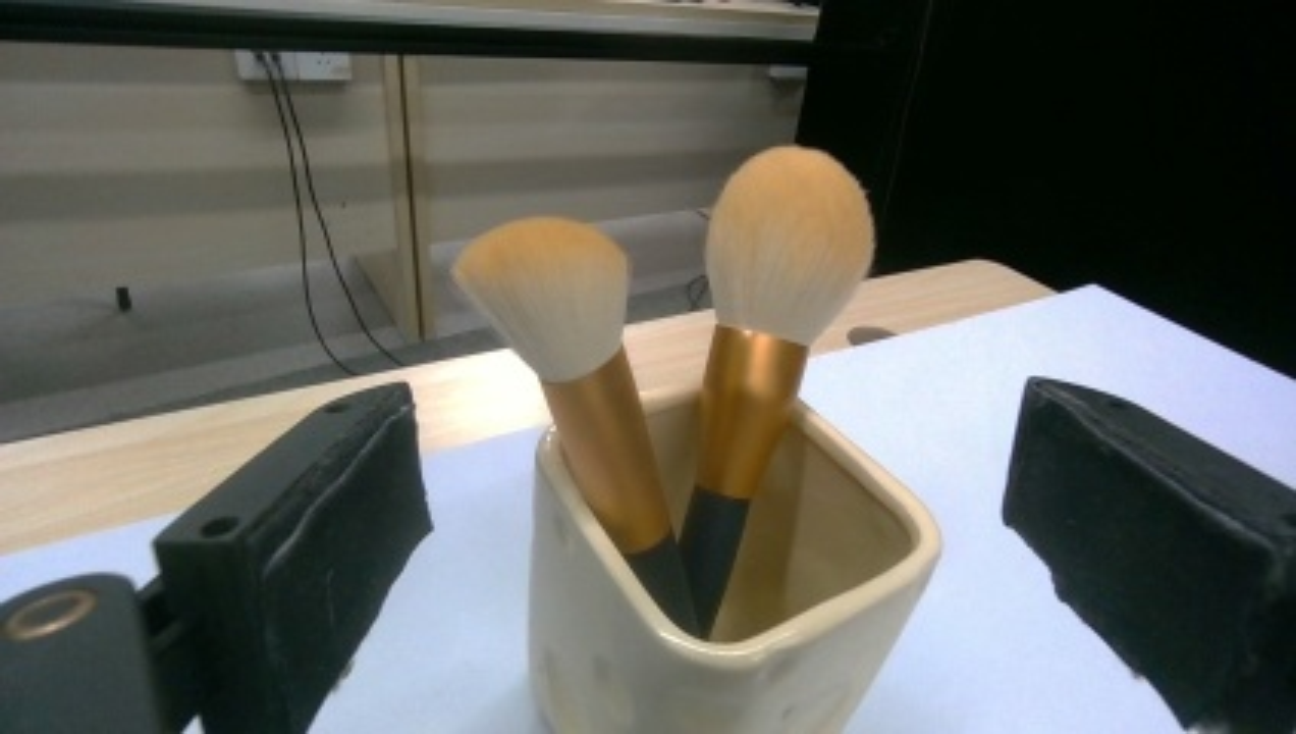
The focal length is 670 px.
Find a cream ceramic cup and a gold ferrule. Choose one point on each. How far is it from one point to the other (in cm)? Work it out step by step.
Cream ceramic cup: at (839, 552), depth: about 18.9 cm
Gold ferrule: at (753, 362), depth: about 17.7 cm
Gap across the image: about 6.0 cm
Depth gap = 18.9 - 17.7 = 1.2 cm
Total distance = sqrt(gap across the image^2 + depth gap^2) = sqrt(6.0^2 + 1.2^2) = 6.1 cm
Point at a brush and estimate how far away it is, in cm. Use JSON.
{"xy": [790, 237], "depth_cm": 16.7}
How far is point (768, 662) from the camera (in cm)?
12.7
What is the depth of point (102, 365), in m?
1.294
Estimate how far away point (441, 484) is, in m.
0.295
